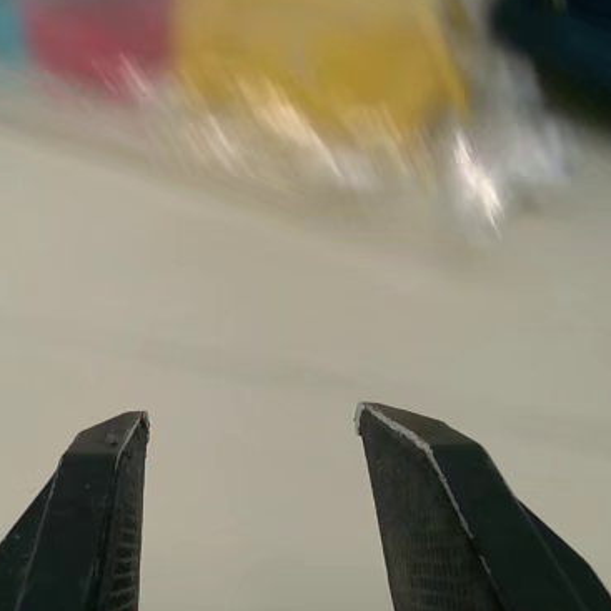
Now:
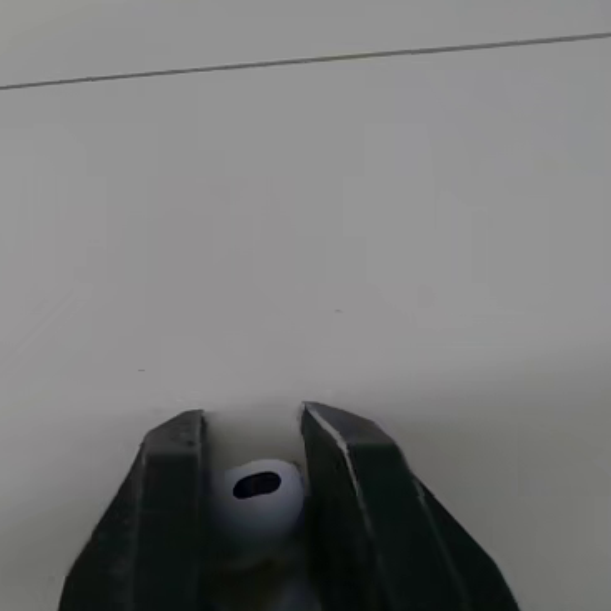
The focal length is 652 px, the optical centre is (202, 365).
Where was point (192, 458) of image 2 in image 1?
on the gripper
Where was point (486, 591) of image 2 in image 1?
on the gripper
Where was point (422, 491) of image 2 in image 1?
on the gripper
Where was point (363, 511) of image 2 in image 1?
on the gripper
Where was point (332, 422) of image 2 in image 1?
on the gripper
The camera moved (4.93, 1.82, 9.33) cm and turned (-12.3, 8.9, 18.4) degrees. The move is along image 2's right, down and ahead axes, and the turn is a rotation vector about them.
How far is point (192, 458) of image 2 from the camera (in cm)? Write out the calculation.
In image 1: it moves with the camera, so can't triangulate
Depth ≈ 7.3 cm
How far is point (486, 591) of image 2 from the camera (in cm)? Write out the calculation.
In image 1: it moves with the camera, so can't triangulate
Depth ≈ 6.3 cm
